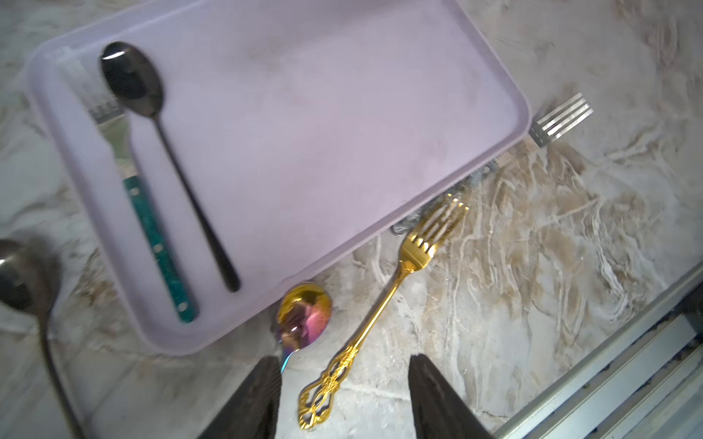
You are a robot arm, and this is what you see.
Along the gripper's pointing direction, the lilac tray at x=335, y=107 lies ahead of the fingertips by one hundred eighty-five millimetres.
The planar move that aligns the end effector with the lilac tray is eleven millimetres left and seventy-eight millimetres up.
